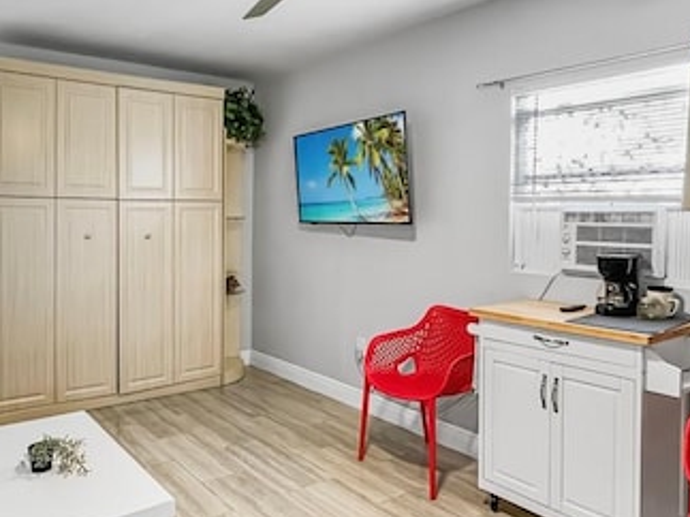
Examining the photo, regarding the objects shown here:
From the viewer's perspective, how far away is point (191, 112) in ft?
13.7

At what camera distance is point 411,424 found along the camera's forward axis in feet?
12.6

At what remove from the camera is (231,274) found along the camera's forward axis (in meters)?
4.86

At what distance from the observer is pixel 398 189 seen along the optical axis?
3715 millimetres

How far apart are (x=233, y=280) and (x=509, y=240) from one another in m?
2.31

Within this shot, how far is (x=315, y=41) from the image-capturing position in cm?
392

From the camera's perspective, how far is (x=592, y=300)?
306 cm

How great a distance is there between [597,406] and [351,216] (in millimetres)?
1968

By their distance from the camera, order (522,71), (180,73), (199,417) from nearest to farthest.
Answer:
(522,71)
(199,417)
(180,73)

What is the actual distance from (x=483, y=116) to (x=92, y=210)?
98.1 inches

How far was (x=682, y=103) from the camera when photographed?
8.98 feet

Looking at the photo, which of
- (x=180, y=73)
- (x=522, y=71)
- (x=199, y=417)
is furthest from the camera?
(x=180, y=73)

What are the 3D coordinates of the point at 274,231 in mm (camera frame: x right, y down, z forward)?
(-607, -228, 4877)

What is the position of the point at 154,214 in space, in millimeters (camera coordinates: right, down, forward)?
(-1368, -316, 4052)

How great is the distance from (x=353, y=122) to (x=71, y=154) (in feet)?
6.19

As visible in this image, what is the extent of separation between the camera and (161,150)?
13.3ft

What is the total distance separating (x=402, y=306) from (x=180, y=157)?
1880 mm

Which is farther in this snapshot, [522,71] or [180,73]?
[180,73]

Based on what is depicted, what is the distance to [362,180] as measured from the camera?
12.9 ft

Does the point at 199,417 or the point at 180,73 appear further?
the point at 180,73

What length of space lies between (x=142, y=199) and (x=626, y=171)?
287 centimetres

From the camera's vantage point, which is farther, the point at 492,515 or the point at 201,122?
the point at 201,122

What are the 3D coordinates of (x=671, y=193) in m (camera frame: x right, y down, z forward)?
(1.34, -0.28, 2.78)
